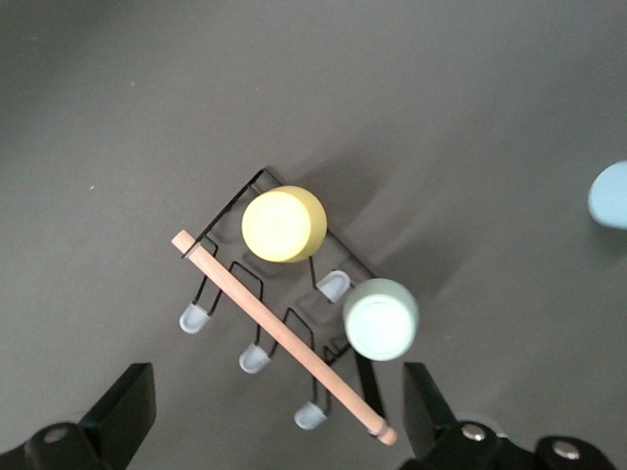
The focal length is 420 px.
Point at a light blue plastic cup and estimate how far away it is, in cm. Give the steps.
Position in the image: (616, 195)
Opposite edges: (615, 163), (615, 228)
Size in pixels = 228 − 163 = 65 px
Physical size ≈ 7.4 cm
Distance = focal length × physical size / size in pixels = 420 × 7.4 / 65 = 47.8 cm
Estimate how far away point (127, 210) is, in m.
0.487
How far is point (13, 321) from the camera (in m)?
0.513
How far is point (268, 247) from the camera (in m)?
0.335
